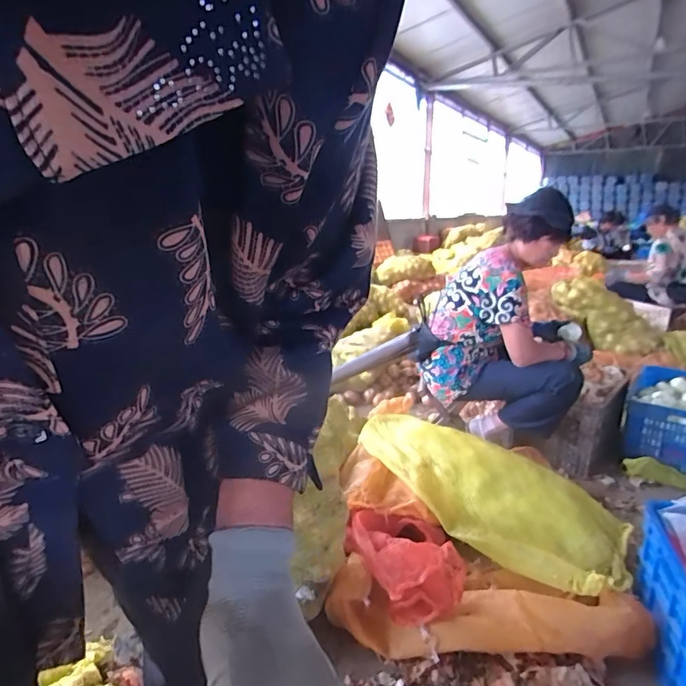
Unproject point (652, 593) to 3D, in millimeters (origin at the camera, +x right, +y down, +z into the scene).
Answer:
(687, 557, 1029)

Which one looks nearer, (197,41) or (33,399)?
(197,41)

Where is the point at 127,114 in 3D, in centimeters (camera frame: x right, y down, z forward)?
(-5.7, -6.0, 12.2)

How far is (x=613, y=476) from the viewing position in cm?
164.7

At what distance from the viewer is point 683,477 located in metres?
1.585

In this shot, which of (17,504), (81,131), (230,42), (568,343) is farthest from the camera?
(568,343)

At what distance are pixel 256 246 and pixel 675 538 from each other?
118.2 cm

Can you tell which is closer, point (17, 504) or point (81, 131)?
point (81, 131)

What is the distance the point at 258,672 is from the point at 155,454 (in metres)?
0.167

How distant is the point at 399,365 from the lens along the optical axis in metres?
2.522

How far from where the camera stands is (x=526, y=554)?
1.081m

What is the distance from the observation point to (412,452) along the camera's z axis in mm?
1415

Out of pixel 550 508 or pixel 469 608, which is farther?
pixel 550 508

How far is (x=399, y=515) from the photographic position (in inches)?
52.56

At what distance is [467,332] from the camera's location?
5.277 feet

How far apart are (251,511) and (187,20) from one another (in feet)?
0.846

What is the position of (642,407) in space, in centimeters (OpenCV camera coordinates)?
(109.4, 23.5, 169.0)

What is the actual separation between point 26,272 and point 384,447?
1380 millimetres

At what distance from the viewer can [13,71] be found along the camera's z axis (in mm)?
103

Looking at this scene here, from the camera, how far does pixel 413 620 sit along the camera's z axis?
3.260ft

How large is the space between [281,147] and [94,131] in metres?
0.075

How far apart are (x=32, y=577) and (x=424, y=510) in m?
1.089

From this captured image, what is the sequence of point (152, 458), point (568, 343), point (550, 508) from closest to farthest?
point (152, 458)
point (550, 508)
point (568, 343)
